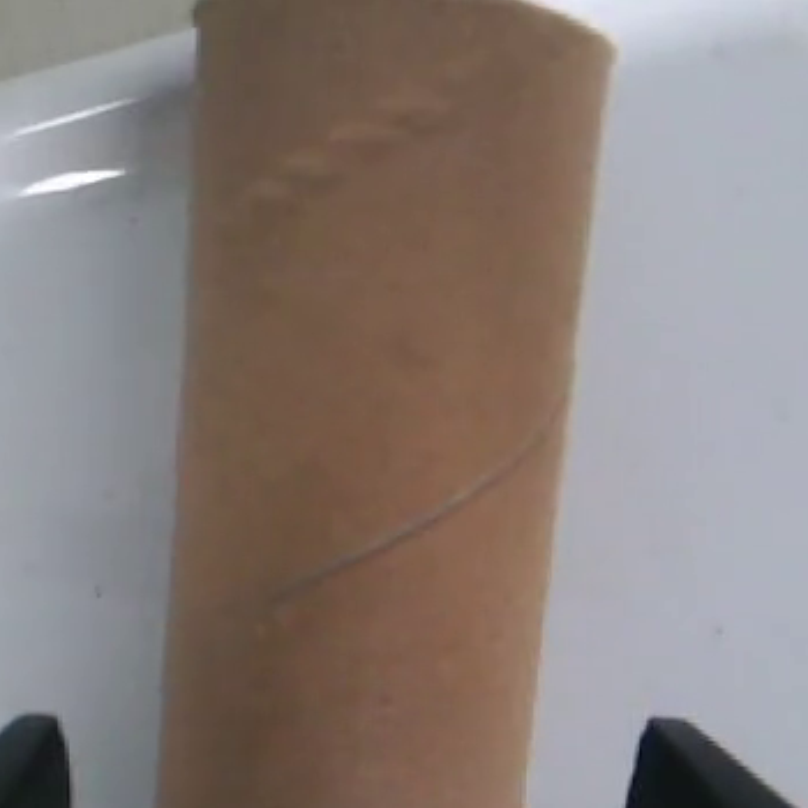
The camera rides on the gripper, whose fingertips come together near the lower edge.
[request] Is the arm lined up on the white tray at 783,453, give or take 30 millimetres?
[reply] Nope.
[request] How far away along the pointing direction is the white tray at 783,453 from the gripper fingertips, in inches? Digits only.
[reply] 2.5
